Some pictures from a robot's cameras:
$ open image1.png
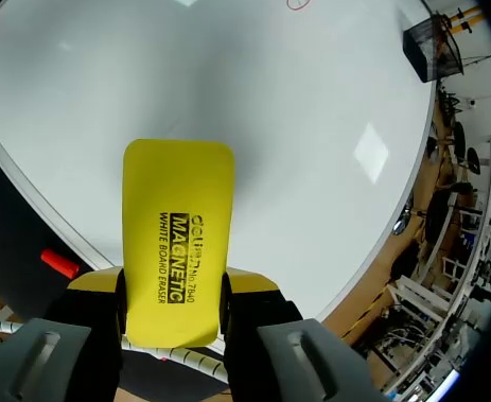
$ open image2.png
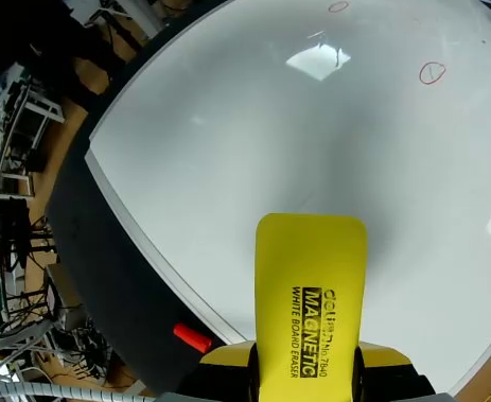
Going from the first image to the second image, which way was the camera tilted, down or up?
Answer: Up
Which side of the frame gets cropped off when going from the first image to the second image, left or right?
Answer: Right
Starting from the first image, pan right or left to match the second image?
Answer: Left
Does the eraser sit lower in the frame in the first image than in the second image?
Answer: No
